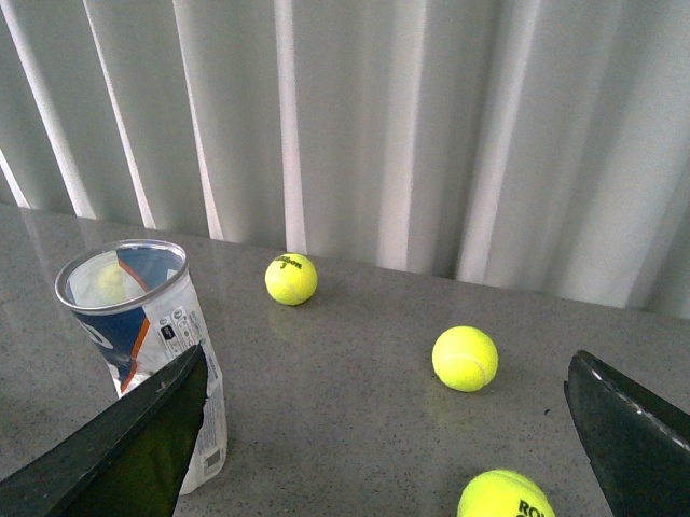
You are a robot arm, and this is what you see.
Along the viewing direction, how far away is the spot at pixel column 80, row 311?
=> 9.3 inches.
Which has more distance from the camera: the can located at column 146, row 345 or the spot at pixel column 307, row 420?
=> The spot at pixel column 307, row 420.
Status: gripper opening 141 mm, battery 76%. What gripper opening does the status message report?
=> 141 mm
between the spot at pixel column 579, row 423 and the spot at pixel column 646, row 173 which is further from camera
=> The spot at pixel column 646, row 173.
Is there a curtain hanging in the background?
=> Yes, there is.
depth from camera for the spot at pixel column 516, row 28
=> 18.6 inches.
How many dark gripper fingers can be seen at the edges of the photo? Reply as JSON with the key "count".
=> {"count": 2}
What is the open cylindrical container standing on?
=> It is standing on the dark grey speckled surface.
